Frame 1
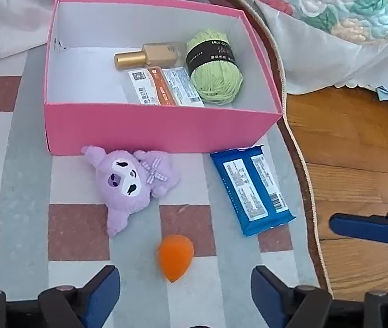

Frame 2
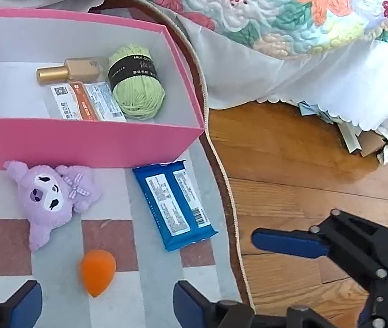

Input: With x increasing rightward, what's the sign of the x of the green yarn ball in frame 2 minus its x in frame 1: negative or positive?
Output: negative
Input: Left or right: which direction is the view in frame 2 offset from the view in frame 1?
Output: right
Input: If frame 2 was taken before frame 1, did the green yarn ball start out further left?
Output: yes
